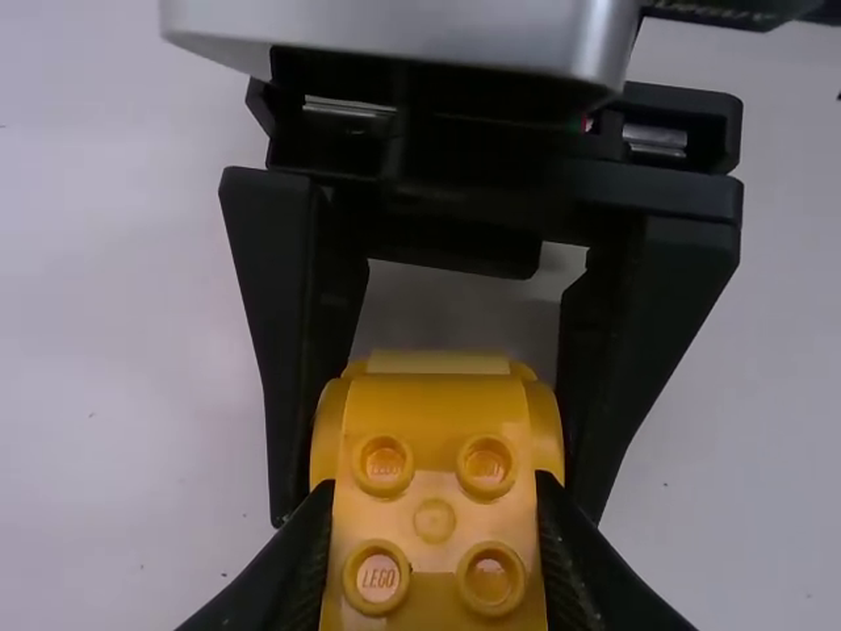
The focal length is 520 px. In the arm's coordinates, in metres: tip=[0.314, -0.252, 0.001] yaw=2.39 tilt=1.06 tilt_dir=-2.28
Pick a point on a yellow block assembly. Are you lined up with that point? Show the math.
Yellow block assembly: pixel (434, 521)
Spot straight below the gripper: (434, 506)
Offset right in the image ~ 0.001 m
Offset up in the image ~ -0.007 m
Image right, in the arm's axes = (cos(yaw), sin(yaw)) = (cos(2.39), sin(2.39)) = (-0.731, 0.683)
Image up, in the arm's axes = (-sin(yaw), cos(yaw)) = (-0.683, -0.731)
Move = offset right * image right + offset up * image up = 0.001 * (-0.731, 0.683) + (-0.007) * (-0.683, -0.731) = (0.004, 0.006) m
Target = tip + move = (0.314, -0.252) + (0.004, 0.006) = (0.318, -0.246) m
Length of the move = sqrt(0.004**2 + 0.006**2) = 0.007 m
Lined up (within 0.02 m)? 0.007 < 0.02, so yes
